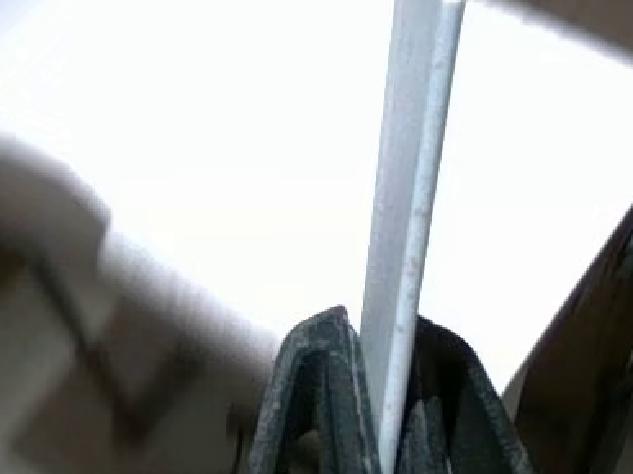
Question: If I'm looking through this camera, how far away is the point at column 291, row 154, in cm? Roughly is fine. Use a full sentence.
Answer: Seen from the camera, the point at column 291, row 154 lies at a depth of 50 cm.

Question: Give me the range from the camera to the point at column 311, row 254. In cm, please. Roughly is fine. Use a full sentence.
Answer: Along the camera's viewing axis, the point at column 311, row 254 is 47 cm out.

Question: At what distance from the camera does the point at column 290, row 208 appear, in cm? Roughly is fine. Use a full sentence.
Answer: The z-distance from the camera to the point at column 290, row 208 is 48 cm.

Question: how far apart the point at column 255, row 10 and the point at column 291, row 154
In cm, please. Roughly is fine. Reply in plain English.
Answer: Straight-line distance, the point at column 255, row 10 to the point at column 291, row 154: 10 cm.

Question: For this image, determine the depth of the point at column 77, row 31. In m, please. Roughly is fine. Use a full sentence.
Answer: In camera coordinates, the point at column 77, row 31 has a depth of 0.58 m.

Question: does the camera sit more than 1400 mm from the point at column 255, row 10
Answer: no

